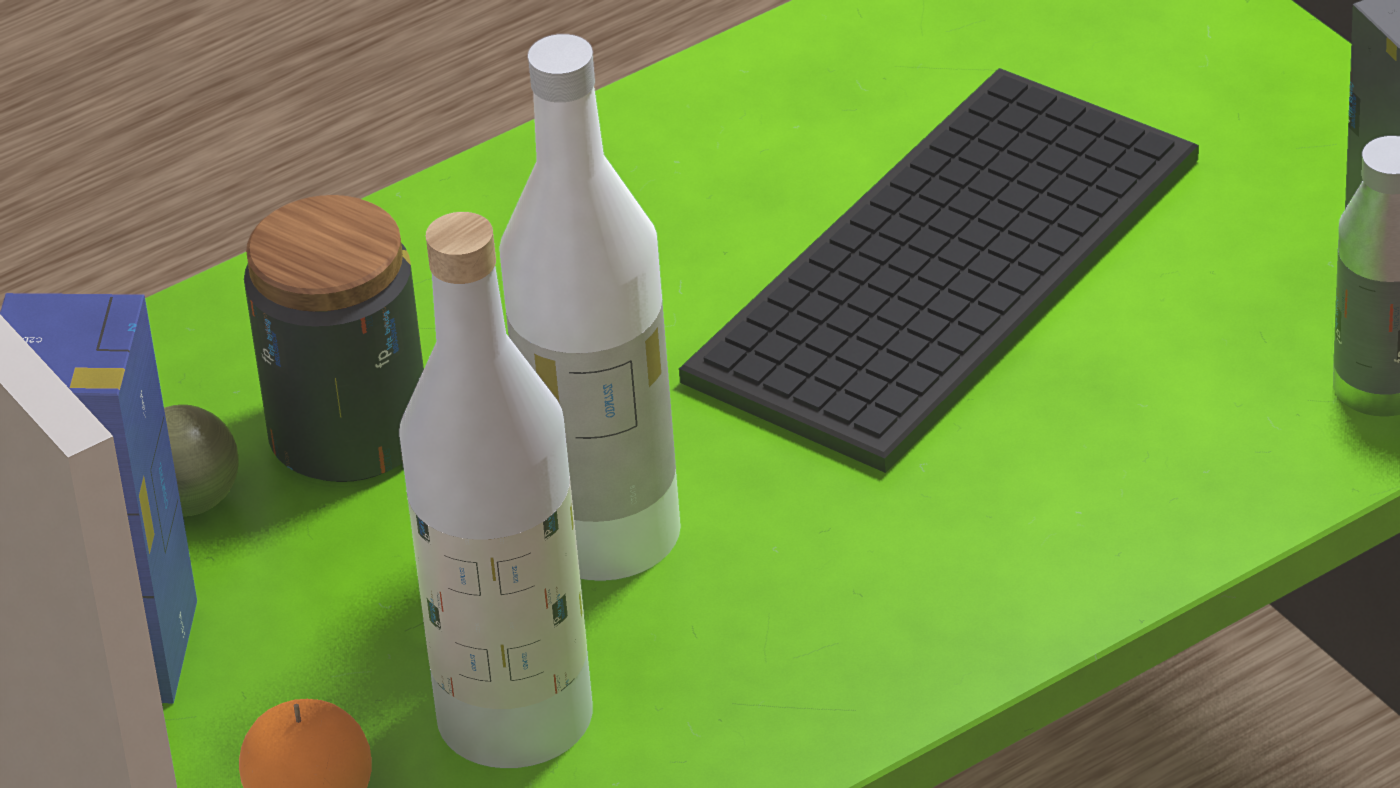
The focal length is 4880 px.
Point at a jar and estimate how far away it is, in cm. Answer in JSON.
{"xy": [333, 335], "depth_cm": 242.9}
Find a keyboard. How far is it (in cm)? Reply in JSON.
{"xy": [939, 268], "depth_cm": 257.7}
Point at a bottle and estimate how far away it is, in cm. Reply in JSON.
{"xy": [593, 321], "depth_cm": 232.5}
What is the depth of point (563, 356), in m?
2.340
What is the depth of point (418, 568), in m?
2.289
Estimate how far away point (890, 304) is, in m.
2.557
